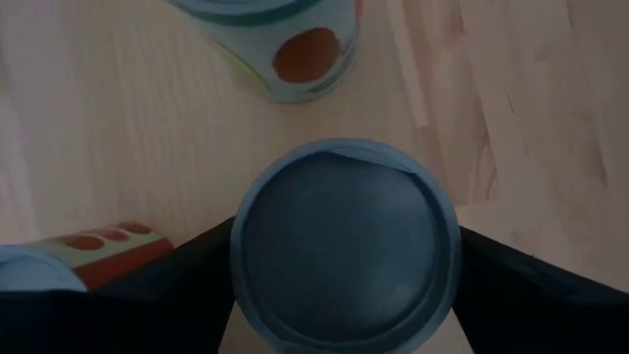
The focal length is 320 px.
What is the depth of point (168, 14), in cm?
15.7
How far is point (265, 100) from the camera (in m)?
0.154
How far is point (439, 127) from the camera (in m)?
0.294
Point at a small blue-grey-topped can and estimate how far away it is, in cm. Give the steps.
Pixel: (346, 251)
Opposite edges: (231, 246), (460, 246)
Size in the image = 460 - 231 = 229 px
True size ≈ 6.5 cm
Distance = focal length × true size / size in the image = 320 × 6.5 / 229 = 9.1 cm
